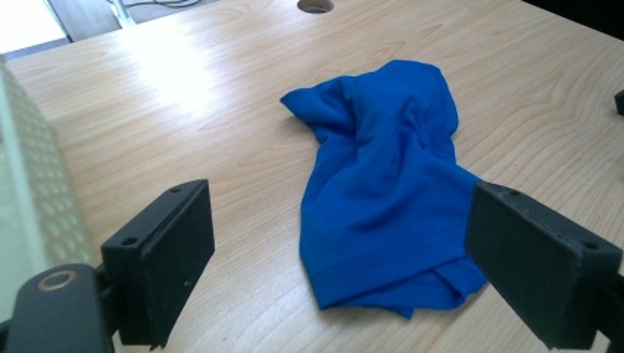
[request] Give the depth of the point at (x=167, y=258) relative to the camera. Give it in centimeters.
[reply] 7.0
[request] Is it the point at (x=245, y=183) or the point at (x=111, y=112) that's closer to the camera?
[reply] point at (x=245, y=183)
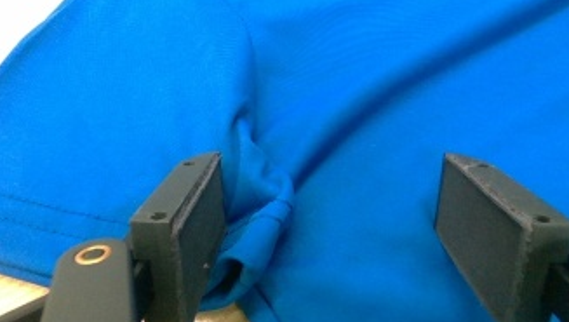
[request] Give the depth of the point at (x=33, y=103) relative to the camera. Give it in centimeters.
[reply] 13.1
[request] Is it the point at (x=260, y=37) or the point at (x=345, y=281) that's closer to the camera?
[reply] point at (x=345, y=281)
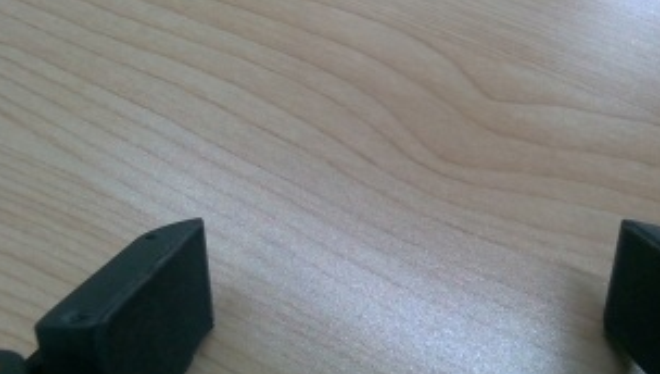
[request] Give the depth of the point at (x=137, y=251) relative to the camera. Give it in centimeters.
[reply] 7.9
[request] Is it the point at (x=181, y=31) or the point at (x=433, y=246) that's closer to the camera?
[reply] point at (x=433, y=246)
